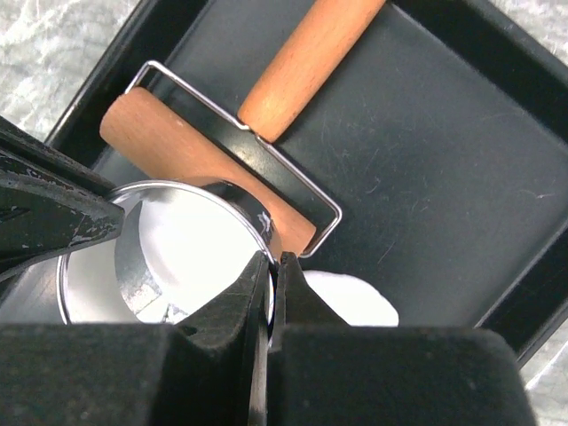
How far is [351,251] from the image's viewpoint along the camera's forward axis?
0.201m

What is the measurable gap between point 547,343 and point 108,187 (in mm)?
227

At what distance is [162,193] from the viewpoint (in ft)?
0.495

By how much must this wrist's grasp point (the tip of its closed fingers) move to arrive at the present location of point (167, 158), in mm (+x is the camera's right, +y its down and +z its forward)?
(-48, -42, 20)

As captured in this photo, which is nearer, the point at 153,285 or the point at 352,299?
the point at 153,285

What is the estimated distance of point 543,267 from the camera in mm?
193

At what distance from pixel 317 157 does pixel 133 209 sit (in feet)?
0.300

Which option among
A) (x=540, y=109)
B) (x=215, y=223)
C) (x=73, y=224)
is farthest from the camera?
(x=540, y=109)

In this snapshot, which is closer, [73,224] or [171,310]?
[73,224]

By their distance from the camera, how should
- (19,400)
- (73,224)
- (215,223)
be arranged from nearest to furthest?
(19,400)
(73,224)
(215,223)

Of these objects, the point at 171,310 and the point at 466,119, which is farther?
the point at 466,119

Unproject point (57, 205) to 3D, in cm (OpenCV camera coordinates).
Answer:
(-6.5, -0.2, 11.1)

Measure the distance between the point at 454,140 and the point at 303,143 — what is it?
2.99 inches

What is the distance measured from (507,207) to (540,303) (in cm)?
4.9

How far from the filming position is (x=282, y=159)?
0.179 metres

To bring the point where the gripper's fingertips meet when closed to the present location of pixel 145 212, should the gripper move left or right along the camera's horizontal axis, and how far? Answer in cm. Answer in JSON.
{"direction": "left", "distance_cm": 5.2}

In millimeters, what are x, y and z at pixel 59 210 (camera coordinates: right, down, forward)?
(-66, -1, 113)

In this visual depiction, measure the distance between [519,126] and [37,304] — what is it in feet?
0.887

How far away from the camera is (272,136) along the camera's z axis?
0.558 ft

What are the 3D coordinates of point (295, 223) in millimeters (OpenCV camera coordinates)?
(5, 5, 175)

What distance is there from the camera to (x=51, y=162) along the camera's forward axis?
0.111m

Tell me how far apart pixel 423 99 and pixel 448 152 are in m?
0.029

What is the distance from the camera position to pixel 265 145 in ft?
0.589

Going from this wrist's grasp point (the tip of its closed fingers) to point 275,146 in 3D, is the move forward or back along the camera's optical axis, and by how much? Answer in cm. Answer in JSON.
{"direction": "forward", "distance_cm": 4.6}

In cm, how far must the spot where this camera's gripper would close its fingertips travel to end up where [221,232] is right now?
2.4

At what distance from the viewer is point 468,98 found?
7.43 inches

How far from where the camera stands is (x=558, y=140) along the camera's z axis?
0.619ft
